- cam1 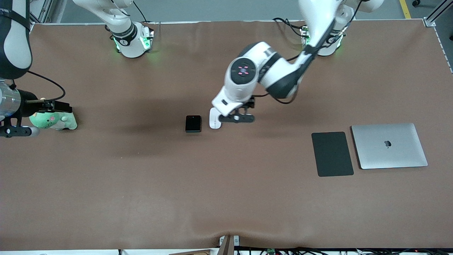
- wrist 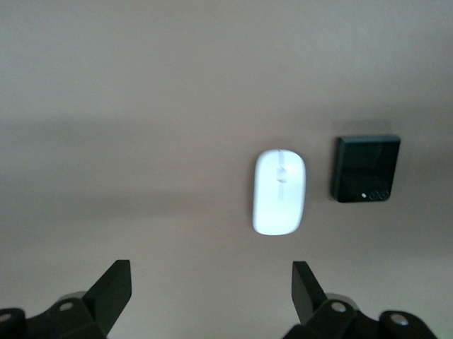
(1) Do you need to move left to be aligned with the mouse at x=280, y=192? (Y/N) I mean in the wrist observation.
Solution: N
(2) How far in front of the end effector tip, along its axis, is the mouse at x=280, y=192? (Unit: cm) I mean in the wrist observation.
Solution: 16.6
